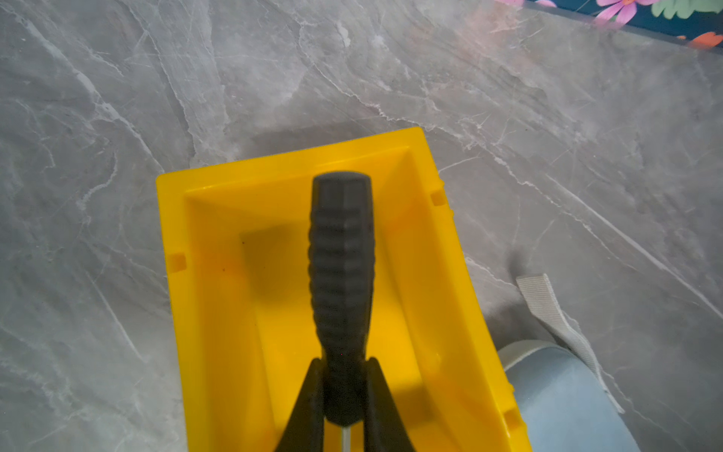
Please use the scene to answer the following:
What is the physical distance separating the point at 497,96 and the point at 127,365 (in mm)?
340

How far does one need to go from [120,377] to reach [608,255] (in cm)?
36.3

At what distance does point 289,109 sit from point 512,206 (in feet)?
0.645

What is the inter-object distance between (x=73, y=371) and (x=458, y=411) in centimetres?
21.9

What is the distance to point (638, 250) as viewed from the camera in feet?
0.705

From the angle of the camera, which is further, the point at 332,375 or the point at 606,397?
the point at 606,397

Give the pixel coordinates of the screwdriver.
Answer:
[342, 254]

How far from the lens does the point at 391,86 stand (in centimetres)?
22.0

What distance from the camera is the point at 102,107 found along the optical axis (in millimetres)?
185

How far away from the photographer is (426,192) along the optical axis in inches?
4.40

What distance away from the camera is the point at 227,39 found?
210 mm

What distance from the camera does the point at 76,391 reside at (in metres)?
0.147

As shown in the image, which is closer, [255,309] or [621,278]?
[255,309]

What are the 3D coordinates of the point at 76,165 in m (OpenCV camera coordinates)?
(-0.188, -0.040, 0.174)

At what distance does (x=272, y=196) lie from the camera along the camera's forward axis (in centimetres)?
12.4

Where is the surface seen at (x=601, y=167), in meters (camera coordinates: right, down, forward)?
(0.230, -0.051, 0.229)

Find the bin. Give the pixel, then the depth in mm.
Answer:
(450,274), 107 mm

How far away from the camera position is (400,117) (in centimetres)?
21.3
